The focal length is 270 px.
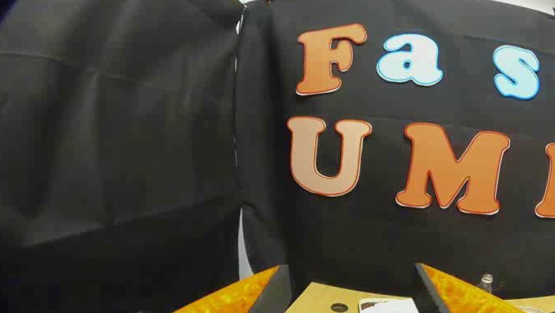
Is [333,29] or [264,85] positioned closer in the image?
[333,29]

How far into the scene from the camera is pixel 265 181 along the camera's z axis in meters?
1.053

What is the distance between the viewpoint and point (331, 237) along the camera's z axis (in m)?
0.892

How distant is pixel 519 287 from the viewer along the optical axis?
20.07 inches

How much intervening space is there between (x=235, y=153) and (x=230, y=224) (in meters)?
0.318

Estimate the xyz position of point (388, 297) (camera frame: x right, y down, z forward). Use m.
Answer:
(0.343, 0.552, 0.710)

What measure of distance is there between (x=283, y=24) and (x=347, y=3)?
28.4 centimetres

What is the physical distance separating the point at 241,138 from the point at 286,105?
9.53 inches

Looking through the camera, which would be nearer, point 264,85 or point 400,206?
point 400,206

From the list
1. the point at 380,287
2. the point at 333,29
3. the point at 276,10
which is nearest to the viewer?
the point at 380,287

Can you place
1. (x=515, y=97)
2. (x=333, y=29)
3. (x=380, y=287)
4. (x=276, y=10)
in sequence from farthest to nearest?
(x=276, y=10) → (x=333, y=29) → (x=380, y=287) → (x=515, y=97)

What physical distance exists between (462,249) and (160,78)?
1.131 m

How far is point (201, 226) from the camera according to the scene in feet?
2.794

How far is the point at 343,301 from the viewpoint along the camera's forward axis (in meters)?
0.723

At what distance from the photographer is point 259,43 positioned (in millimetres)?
1053

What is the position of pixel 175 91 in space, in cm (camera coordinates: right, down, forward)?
(-33.5, -22.8, 76.9)

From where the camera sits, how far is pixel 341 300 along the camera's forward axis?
2.388ft

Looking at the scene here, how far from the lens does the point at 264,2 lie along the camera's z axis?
104.7 cm

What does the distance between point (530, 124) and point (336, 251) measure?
860 millimetres

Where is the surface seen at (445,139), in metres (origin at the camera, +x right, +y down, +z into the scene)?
(0.508, -0.063, 0.679)

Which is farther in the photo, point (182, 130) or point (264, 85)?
point (264, 85)

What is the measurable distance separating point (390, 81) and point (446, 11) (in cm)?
41.3

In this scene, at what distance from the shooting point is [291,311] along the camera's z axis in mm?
663
